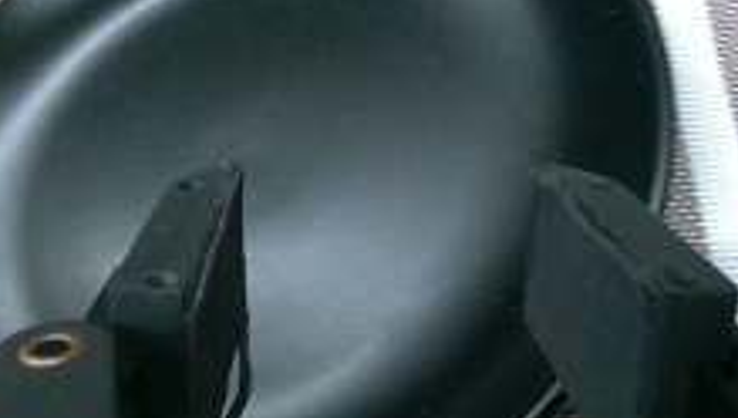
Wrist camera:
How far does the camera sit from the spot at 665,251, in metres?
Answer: 0.079 metres from the camera.
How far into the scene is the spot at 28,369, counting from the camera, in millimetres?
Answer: The spot at 28,369 sits about 65 millimetres away.
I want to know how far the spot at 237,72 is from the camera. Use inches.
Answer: That's 8.7 inches.
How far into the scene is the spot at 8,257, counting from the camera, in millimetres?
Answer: The depth is 203 millimetres.
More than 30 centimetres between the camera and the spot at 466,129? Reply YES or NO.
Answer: NO
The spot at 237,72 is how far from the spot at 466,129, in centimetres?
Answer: Straight line: 7.4 centimetres.
